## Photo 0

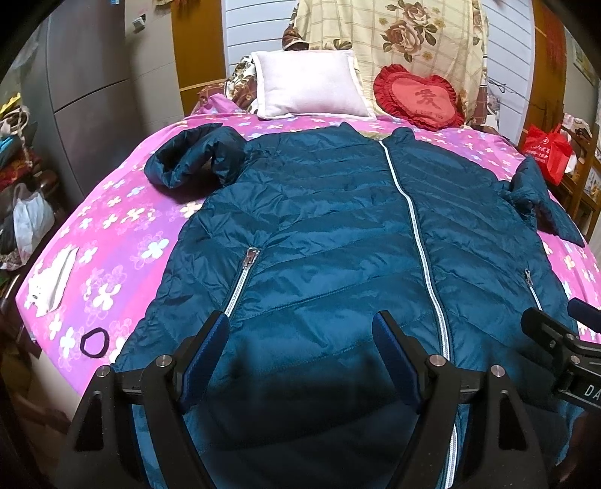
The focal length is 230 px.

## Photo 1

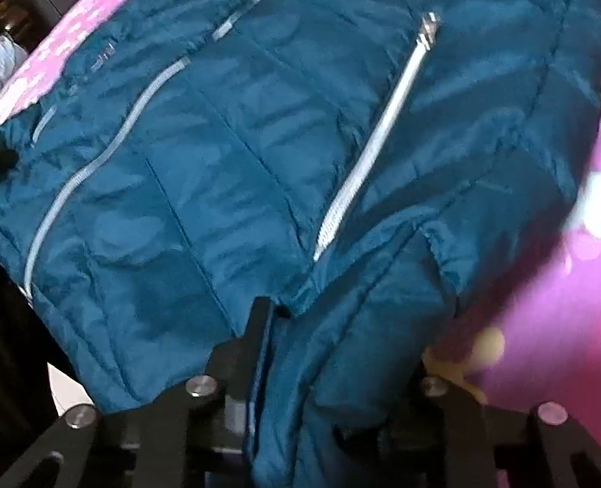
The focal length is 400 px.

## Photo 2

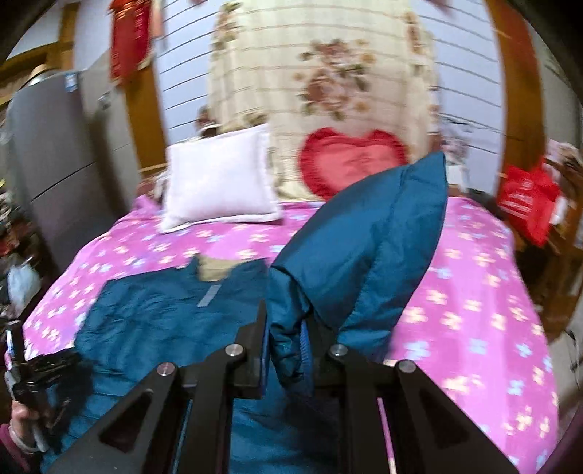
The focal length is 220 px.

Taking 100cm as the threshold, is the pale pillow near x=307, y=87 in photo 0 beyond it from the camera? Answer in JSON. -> {"answer": false}
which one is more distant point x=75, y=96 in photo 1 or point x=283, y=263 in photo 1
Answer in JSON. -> {"answer": "point x=75, y=96 in photo 1"}
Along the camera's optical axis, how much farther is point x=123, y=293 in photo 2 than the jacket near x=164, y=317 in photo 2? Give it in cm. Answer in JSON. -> {"answer_cm": 5.5}
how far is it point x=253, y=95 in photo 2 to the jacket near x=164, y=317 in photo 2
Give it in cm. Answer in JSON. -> {"answer_cm": 81.5}
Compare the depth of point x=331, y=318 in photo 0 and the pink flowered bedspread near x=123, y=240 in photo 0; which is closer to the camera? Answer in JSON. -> {"answer": "point x=331, y=318 in photo 0"}
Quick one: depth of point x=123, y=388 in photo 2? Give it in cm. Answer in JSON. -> {"answer_cm": 23.6}
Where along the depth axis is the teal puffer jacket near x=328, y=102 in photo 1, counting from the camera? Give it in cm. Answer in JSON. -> {"answer_cm": 18.7}
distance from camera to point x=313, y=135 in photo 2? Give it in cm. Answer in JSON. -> {"answer_cm": 79.6}
